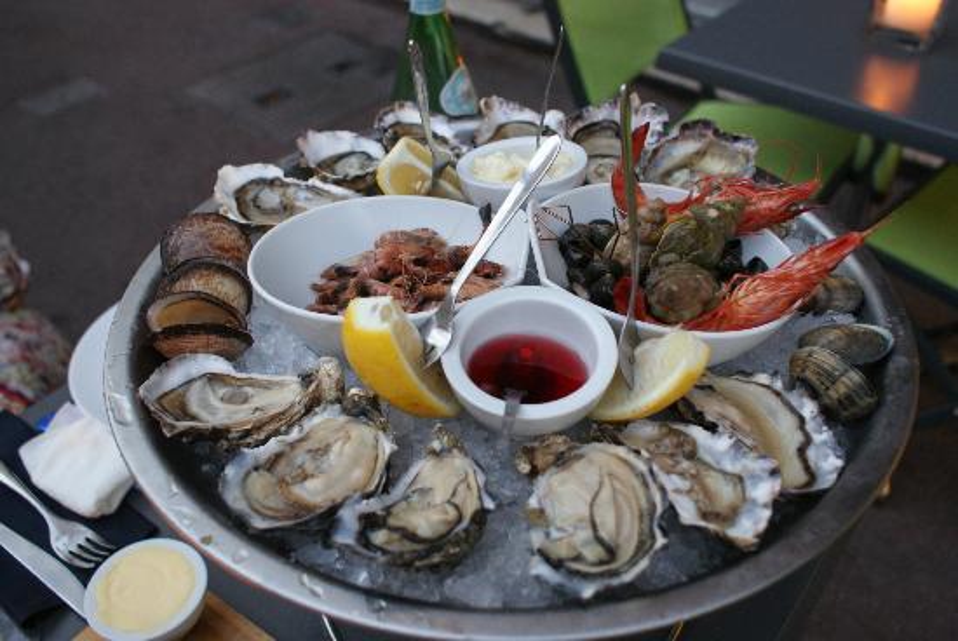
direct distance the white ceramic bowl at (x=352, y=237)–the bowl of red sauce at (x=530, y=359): 14.1 cm
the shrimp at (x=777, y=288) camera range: 52.1 cm
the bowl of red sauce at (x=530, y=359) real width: 8.2 cm
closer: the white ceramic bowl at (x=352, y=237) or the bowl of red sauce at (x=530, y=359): the bowl of red sauce
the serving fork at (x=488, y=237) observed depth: 52.2 cm
